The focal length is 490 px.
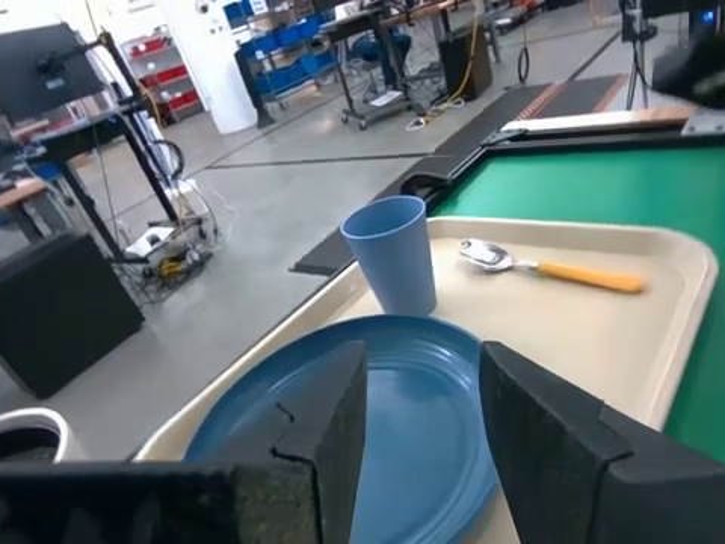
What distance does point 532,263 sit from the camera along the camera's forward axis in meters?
0.499

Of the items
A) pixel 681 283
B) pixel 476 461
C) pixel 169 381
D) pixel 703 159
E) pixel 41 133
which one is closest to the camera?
pixel 476 461

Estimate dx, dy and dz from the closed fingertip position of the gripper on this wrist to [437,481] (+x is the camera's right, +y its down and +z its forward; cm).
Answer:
(3.6, 12.0, 21.5)

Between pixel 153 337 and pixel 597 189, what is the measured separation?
2324 millimetres

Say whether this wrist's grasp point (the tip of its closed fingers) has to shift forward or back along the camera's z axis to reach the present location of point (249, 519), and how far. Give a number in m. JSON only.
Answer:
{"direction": "back", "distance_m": 0.072}

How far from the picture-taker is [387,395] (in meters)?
0.406

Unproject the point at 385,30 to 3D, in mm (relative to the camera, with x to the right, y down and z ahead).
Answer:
(190, -1940, 3935)

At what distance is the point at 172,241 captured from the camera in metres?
3.227

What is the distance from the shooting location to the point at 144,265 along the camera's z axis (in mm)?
3099

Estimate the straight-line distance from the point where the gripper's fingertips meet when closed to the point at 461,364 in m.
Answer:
0.289

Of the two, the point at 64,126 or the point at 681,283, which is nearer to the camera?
the point at 681,283

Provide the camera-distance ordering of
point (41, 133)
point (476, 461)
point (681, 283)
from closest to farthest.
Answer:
point (476, 461) < point (681, 283) < point (41, 133)

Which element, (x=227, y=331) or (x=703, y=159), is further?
(x=227, y=331)

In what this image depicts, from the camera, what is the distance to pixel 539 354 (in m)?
0.401

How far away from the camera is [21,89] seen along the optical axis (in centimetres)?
234.3

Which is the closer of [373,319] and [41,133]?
[373,319]

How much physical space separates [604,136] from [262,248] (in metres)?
2.470

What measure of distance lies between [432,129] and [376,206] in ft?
11.453

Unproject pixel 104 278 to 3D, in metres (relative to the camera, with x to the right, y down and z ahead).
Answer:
(-1.283, 0.034, 2.469)

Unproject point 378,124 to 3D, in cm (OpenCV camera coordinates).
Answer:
(14.6, -133.0, 442.8)

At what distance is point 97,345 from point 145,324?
0.250m

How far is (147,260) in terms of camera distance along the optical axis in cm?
304.7

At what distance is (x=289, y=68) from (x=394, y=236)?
4.960m

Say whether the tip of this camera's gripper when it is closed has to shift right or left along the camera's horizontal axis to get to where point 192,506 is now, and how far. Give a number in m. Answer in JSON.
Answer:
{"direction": "left", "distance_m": 0.026}

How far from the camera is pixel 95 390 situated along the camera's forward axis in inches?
87.32

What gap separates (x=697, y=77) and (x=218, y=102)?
16.980 ft

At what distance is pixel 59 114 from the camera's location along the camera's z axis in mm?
2750
